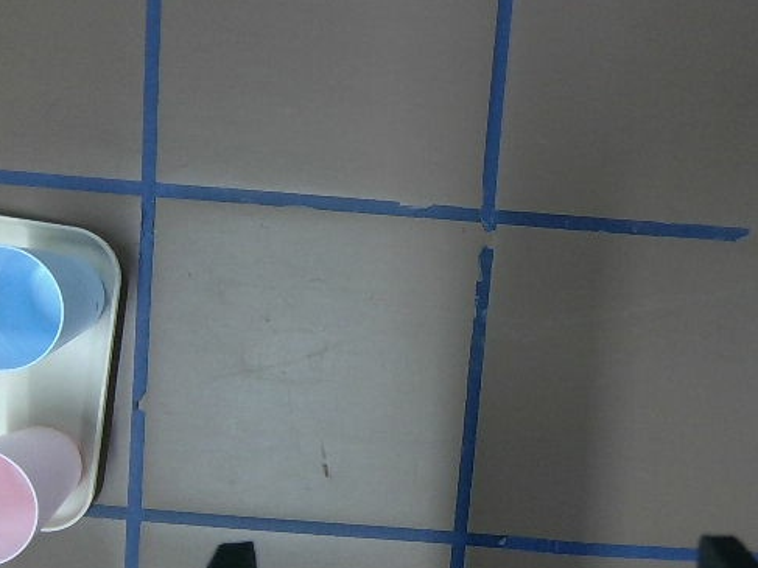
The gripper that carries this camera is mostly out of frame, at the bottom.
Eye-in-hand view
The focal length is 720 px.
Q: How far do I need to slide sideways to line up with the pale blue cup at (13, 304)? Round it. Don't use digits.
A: left twenty-nine centimetres
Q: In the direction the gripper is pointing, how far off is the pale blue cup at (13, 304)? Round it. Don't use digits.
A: thirty-three centimetres
